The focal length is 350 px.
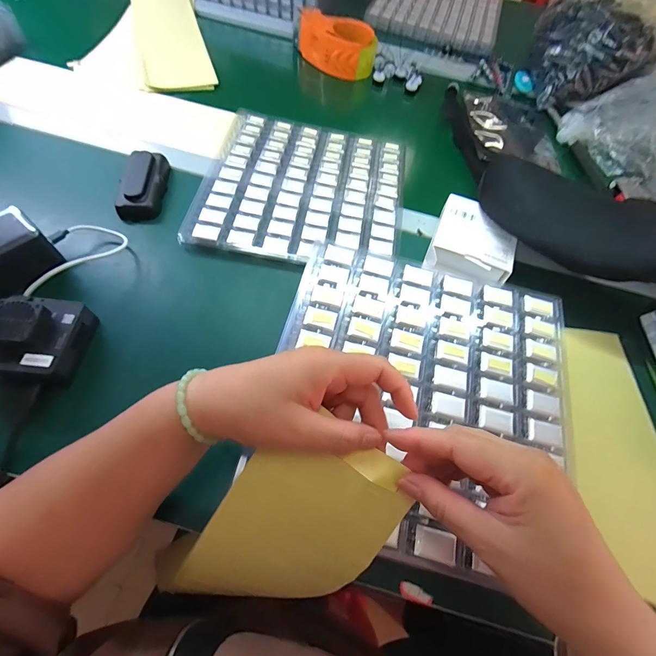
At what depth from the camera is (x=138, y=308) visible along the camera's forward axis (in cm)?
39.3

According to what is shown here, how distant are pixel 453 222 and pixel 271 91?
49.3cm

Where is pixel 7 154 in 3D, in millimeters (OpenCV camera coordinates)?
(-463, -251, 501)

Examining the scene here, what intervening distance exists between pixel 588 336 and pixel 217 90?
0.69 metres

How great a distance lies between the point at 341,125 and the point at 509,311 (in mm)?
565

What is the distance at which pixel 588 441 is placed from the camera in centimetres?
41.7

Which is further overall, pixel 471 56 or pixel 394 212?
pixel 471 56

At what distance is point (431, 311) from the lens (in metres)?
0.35

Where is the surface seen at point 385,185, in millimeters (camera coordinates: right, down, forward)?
(80, -200, 487)

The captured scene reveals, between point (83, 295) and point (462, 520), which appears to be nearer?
point (462, 520)

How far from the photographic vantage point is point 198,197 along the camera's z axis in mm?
442

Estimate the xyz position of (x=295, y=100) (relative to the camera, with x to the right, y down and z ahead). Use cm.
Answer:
(-6.6, -46.4, 70.7)

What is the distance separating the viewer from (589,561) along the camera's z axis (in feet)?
0.55

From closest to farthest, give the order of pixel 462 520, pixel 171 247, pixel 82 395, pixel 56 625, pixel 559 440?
pixel 462 520
pixel 56 625
pixel 559 440
pixel 82 395
pixel 171 247

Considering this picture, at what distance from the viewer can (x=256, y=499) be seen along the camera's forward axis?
0.25m

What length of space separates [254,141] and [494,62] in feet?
1.72

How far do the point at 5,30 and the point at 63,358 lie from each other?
2.119ft

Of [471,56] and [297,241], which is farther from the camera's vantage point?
[471,56]

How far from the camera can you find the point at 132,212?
1.417 ft

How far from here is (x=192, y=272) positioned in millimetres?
420

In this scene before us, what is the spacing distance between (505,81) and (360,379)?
0.73 meters

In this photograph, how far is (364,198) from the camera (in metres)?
0.47

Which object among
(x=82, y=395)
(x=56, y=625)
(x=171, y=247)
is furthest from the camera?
(x=171, y=247)
